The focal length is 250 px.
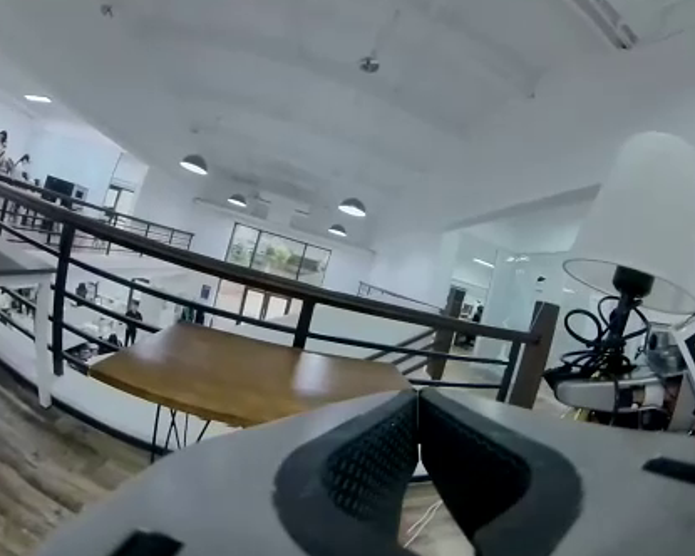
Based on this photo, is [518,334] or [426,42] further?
[426,42]

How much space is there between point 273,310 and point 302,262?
6.411 feet

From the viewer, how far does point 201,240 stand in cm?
762.5

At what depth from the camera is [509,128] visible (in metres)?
2.256

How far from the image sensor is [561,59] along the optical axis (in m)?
1.429

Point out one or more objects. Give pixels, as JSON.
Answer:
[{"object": "lamp", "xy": [642, 235]}]

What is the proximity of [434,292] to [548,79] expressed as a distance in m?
3.395

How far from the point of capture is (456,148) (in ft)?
11.590

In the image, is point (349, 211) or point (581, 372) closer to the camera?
point (581, 372)

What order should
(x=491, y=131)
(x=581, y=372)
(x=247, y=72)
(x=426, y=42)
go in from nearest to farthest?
(x=581, y=372), (x=426, y=42), (x=491, y=131), (x=247, y=72)

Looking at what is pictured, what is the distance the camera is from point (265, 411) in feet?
2.057

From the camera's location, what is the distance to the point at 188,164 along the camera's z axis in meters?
4.317

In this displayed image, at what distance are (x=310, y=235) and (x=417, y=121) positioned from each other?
4.919 meters

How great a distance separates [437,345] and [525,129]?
2.753m

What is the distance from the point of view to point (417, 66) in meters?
2.449

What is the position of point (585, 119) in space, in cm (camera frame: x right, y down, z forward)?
(184.0, -133.1, 125.3)

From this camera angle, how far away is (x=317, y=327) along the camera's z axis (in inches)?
106.34

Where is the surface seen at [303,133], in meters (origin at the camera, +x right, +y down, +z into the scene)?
(-0.982, -2.874, 4.796)
